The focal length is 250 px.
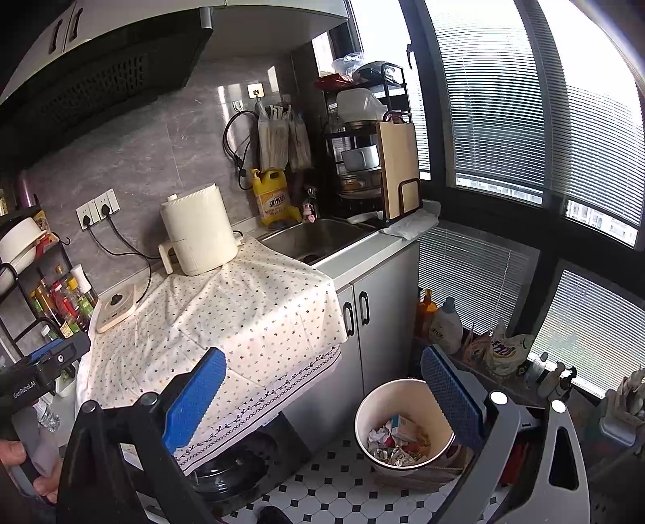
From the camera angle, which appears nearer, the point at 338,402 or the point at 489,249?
the point at 489,249

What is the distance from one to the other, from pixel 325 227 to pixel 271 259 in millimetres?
319

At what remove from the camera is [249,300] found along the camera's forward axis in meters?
0.562

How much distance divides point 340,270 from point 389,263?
19.6cm

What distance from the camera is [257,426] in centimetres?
56.9

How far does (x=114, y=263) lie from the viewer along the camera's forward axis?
689 millimetres

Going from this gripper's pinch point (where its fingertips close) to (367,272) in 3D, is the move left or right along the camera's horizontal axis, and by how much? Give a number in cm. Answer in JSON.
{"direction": "right", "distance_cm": 12.5}

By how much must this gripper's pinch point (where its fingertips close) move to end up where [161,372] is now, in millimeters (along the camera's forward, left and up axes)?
(265, 323, -156)

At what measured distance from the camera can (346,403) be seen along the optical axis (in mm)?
891

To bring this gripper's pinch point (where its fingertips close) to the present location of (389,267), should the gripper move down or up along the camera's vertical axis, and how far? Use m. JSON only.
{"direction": "up", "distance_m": 0.063}

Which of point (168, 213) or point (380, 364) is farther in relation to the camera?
point (380, 364)

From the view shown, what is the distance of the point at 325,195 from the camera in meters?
0.975

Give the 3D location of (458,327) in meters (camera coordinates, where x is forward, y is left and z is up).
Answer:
(0.870, -0.544, -0.205)

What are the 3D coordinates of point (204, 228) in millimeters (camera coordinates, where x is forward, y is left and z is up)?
(669, 350, 143)

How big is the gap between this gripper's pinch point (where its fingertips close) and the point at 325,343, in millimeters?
504

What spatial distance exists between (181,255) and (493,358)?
1153 millimetres

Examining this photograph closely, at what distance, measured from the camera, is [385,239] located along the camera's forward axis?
72.2cm

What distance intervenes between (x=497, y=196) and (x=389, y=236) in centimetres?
39.4

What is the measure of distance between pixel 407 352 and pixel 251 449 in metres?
0.784

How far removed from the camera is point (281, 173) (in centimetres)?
94.5

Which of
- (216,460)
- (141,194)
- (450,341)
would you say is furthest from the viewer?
(450,341)

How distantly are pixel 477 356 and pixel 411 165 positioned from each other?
77.1 cm

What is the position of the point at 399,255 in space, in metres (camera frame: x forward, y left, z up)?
(0.746, -0.241, 0.065)

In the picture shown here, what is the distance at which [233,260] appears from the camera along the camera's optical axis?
2.530ft

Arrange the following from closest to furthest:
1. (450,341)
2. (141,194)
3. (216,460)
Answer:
1. (216,460)
2. (141,194)
3. (450,341)

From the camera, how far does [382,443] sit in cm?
58.1

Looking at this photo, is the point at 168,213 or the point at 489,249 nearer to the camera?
the point at 168,213
